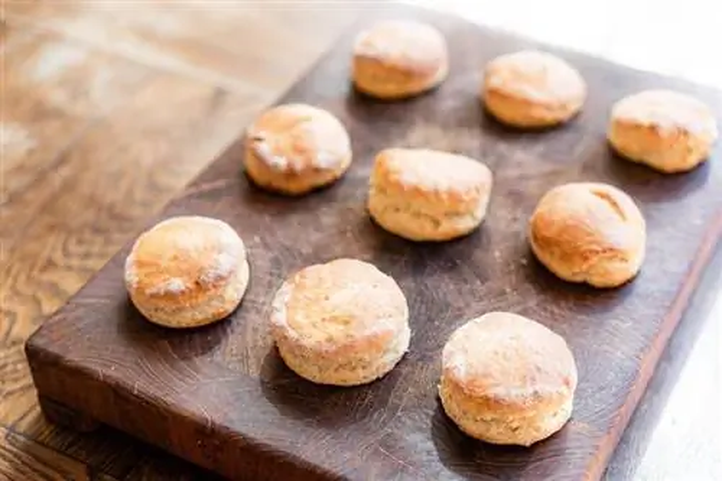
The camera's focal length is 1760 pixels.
From the image, the width of the flour dusted scone at (507, 380) is estimated at 6.3 centimetres.
The baked scone at (341, 322) lies at roughly 81.1 centimetres from the camera.
The baked scone at (341, 322) is roughly 6.4 centimetres across.
The flour dusted scone at (507, 380) is at a depth of 78.2 centimetres.
Taking depth into account, the flour dusted scone at (507, 380) and the baked scone at (341, 322) are 8.3 centimetres apart.
